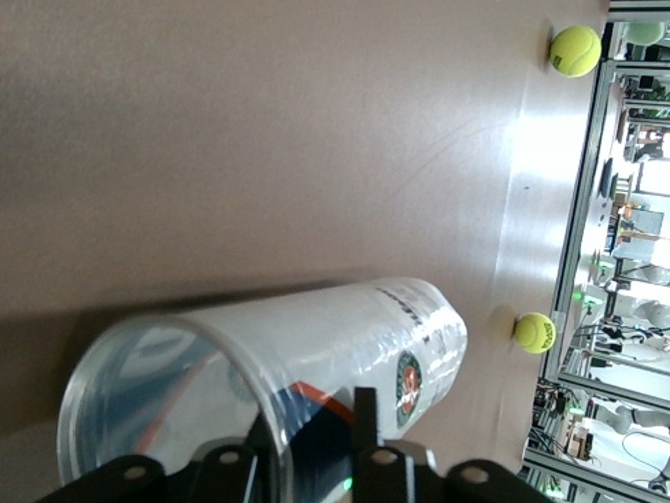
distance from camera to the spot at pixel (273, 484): 13 cm
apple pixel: not found
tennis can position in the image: (308, 369)
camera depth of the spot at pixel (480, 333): 68 cm
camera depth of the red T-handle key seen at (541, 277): not in view
